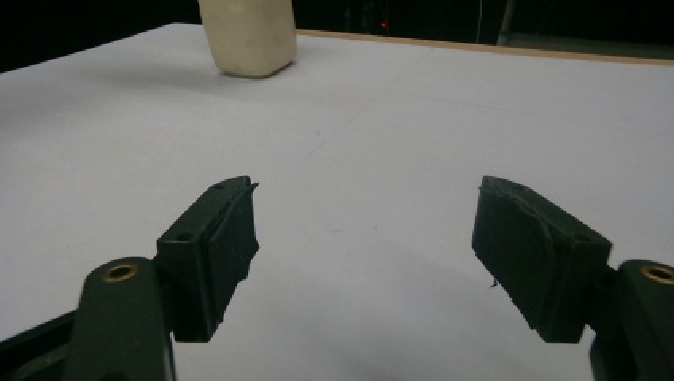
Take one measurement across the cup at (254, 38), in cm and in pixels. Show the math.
Real span ≈ 9.7 cm
Opposite edges: (207, 38), (296, 38)
Apparent span = 296 - 207 = 89 px
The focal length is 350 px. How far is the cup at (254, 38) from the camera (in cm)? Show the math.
Distance from the camera = focal length * real span / apparent span = 350 * 9.7 / 89 = 38.1 cm
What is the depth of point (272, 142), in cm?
27.0
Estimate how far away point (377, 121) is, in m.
0.285
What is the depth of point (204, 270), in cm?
7.0
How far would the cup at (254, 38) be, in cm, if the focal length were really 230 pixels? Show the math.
Distance from the camera = focal length * real span / apparent span = 230 * 9.7 / 89 = 25.1 cm
